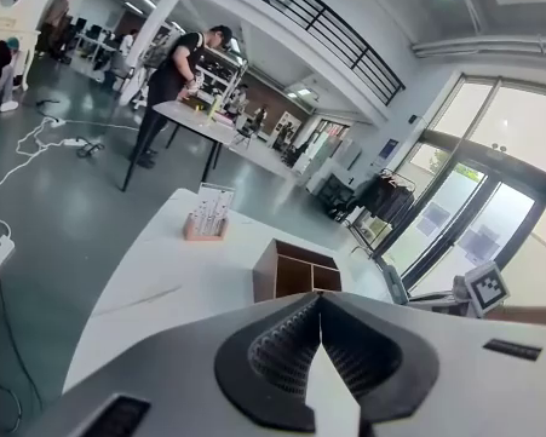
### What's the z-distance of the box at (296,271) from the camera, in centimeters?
It's roughly 43.2 centimeters from the lens.

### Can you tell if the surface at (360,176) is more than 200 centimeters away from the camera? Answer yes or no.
Yes.

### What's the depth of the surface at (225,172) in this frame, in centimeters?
It's about 294.9 centimeters away.

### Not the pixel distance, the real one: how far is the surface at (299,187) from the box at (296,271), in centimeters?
It comes to 422.1 centimeters.

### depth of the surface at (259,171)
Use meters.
Somewhere near 3.943 meters.

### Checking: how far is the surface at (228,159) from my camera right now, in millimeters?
Somewhere near 3495 millimeters.

